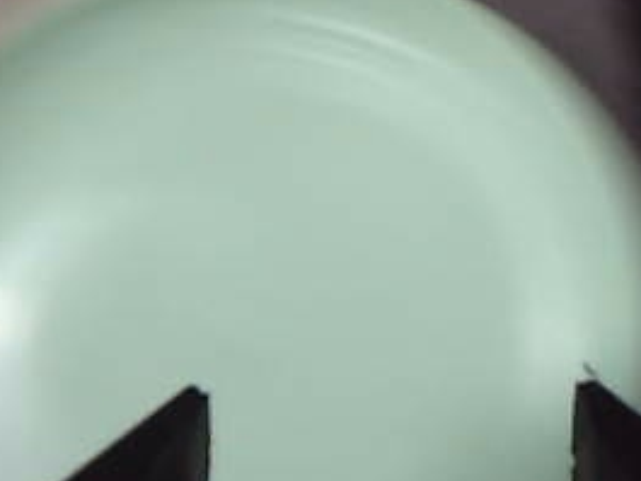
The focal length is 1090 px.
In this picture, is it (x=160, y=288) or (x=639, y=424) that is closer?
(x=639, y=424)

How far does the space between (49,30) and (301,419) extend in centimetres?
12.2

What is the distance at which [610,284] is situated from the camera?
11.76 inches

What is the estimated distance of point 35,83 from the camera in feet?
0.946

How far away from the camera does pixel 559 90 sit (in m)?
0.303

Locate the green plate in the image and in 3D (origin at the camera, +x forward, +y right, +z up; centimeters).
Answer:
[204, 313], at (28.5, -3.0, -1.9)

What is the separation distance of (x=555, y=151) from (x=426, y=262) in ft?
0.158

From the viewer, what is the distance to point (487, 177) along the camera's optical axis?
291 mm

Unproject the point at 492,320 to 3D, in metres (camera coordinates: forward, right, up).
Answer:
(0.293, 0.046, -0.021)

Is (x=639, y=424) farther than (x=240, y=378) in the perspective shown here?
No

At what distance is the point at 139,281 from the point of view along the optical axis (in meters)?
0.284

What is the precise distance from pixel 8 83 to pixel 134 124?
0.111ft

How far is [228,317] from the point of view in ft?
0.938

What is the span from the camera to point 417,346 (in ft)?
0.952

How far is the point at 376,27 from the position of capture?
297mm

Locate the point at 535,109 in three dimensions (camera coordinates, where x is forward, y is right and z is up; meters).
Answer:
(0.299, 0.060, 0.036)

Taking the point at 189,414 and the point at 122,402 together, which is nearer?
the point at 189,414

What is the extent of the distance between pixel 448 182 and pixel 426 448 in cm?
7.0
